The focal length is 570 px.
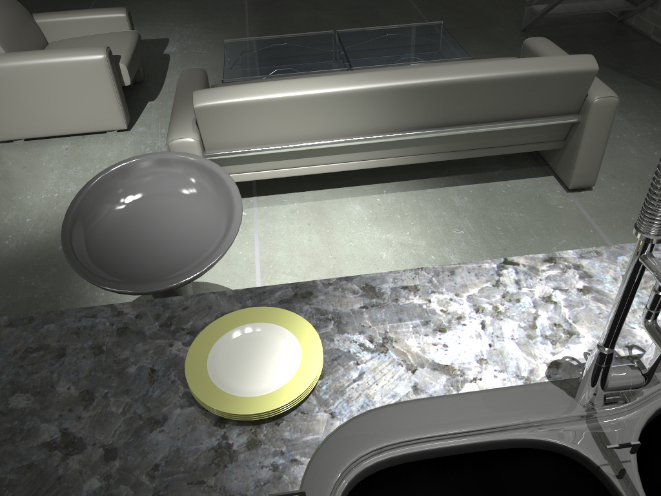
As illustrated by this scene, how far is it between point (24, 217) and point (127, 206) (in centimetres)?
179

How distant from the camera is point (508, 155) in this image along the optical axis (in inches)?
130

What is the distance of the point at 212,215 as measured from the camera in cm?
154

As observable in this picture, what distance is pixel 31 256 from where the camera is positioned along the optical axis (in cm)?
276

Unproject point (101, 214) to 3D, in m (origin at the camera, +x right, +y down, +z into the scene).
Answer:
(-0.61, -0.09, 1.53)

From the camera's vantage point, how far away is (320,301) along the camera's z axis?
3.39 feet

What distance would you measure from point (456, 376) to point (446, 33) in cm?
375

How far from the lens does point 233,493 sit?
76cm

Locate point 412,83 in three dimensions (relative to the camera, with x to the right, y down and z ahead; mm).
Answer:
(353, -710, 2474)

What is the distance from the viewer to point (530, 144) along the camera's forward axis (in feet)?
9.53

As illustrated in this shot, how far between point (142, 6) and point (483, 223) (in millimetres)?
4761

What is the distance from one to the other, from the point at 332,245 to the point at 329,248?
0.03m

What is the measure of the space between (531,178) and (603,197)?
0.37m

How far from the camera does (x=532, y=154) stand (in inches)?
130

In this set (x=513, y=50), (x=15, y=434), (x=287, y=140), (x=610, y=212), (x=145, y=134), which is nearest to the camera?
(x=15, y=434)

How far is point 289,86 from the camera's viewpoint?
2.45 meters

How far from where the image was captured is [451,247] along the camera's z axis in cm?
267

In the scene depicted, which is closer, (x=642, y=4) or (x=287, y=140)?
(x=287, y=140)

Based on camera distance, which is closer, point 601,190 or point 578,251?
point 578,251

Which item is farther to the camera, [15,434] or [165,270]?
[165,270]

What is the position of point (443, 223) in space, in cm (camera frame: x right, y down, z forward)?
(55, -12, 282)

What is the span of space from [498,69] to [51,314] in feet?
6.98

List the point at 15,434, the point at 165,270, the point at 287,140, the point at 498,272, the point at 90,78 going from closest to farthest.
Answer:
the point at 15,434 < the point at 498,272 < the point at 165,270 < the point at 287,140 < the point at 90,78
